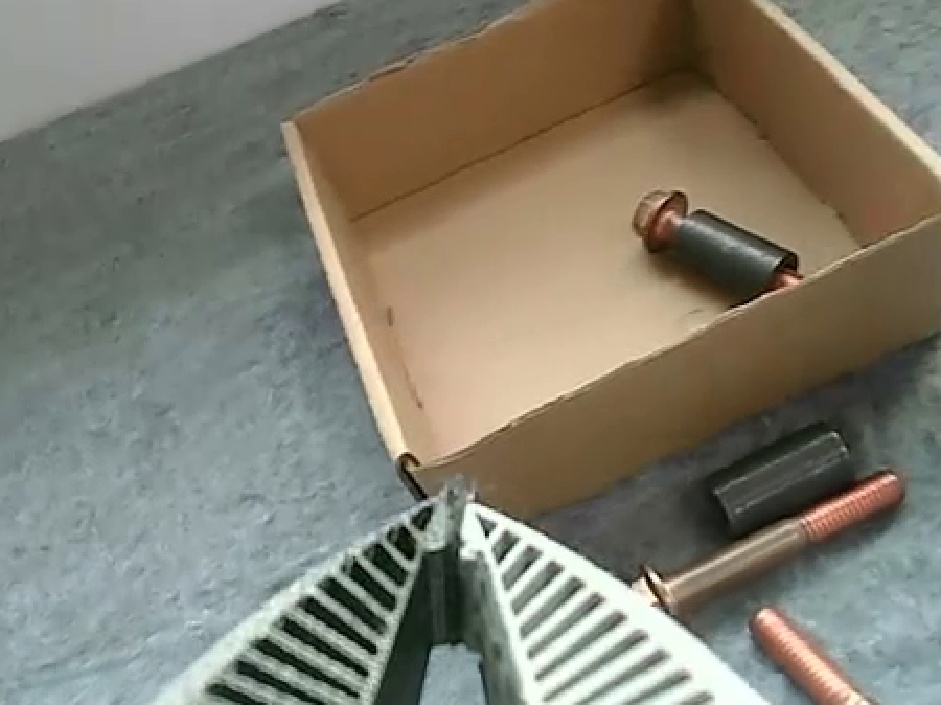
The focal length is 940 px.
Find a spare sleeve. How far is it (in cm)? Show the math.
Location: (785, 473)
Opposite edges: (720, 509), (846, 446)
Span in pixels = √((846 - 720)² + (509 - 446)²) = 141 px
Real span ≈ 3.4 cm
Depth = focal length · real span / span in pixels = 940 · 3.4 / 141 = 22.7 cm
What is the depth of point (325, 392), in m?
0.32
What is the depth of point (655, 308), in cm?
29.3
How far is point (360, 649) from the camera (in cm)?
10.0
